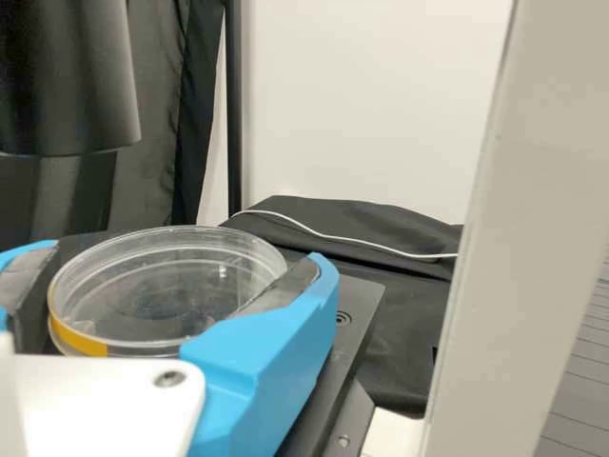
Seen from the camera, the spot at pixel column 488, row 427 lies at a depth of 0.096 m.
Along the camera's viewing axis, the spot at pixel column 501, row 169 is 0.073 m out.
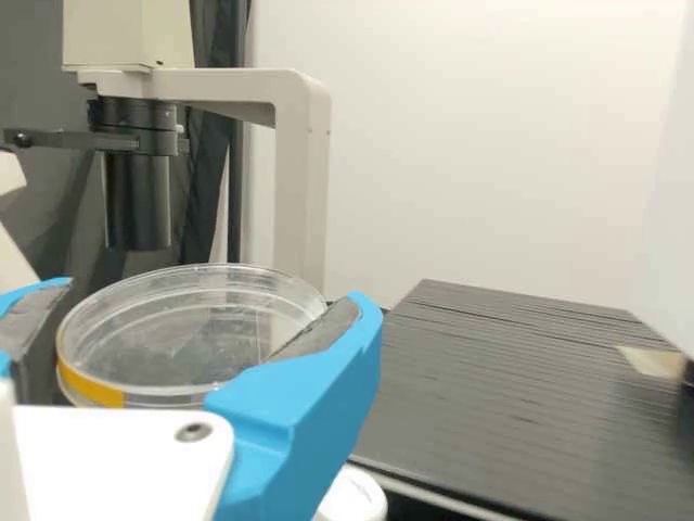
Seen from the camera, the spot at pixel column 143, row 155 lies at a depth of 0.353 m.
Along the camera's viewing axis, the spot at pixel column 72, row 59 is 0.339 m out.
